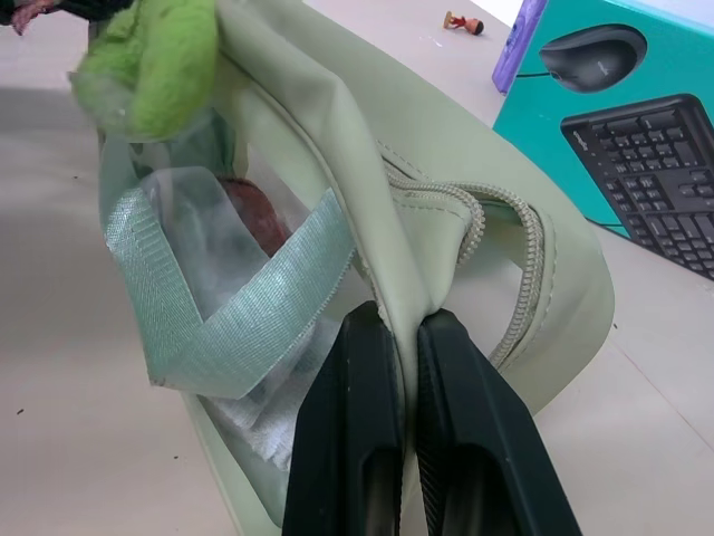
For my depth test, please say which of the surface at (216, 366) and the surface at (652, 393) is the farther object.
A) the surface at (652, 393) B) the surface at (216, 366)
A)
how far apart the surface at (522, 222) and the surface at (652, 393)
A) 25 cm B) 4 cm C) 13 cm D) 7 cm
A)
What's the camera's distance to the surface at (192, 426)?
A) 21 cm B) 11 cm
A)
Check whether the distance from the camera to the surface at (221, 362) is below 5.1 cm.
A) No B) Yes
A)
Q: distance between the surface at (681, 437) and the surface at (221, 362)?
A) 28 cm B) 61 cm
A)
